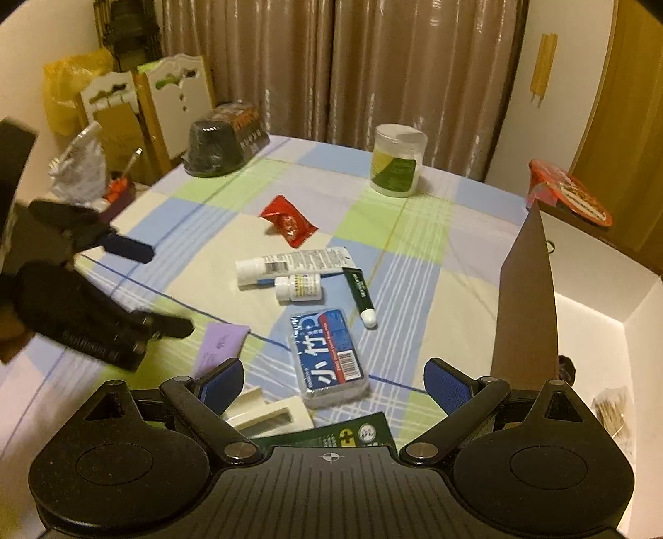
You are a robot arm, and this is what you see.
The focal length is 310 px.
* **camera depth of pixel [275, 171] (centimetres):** 51.0
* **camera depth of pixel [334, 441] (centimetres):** 19.9
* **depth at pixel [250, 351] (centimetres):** 28.3
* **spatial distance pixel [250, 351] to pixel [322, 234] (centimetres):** 18.8
